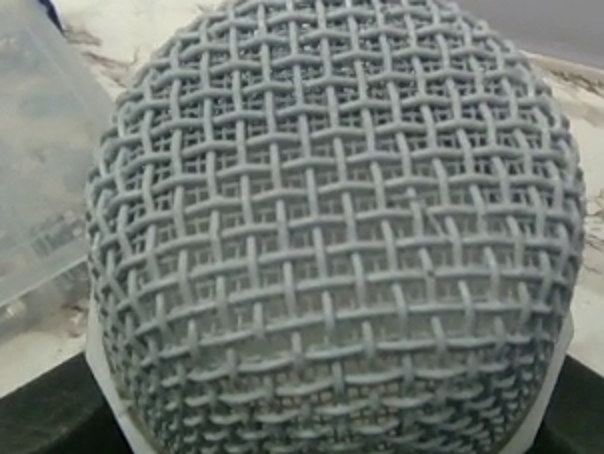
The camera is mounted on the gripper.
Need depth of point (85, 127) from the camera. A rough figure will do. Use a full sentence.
The estimated depth of point (85, 127) from the camera is 38cm.
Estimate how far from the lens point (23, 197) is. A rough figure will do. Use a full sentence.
Relative to the camera, point (23, 197) sits at a depth of 36cm.
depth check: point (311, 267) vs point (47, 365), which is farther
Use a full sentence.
Of point (311, 267) and point (47, 365), the camera is farther from point (47, 365).
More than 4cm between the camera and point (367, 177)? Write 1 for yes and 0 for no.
1
